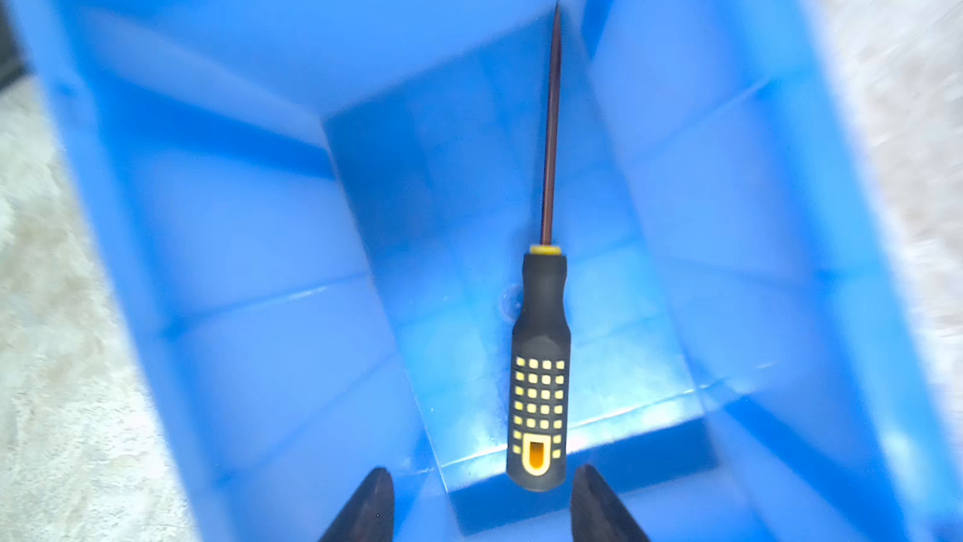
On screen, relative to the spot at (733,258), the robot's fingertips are lower.
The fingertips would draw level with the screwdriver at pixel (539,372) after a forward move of 6.3 cm.
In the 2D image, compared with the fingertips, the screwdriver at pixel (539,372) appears higher.
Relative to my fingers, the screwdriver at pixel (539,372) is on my right.
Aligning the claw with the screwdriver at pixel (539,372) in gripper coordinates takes 2.2 cm to the right and 2.9 cm down.
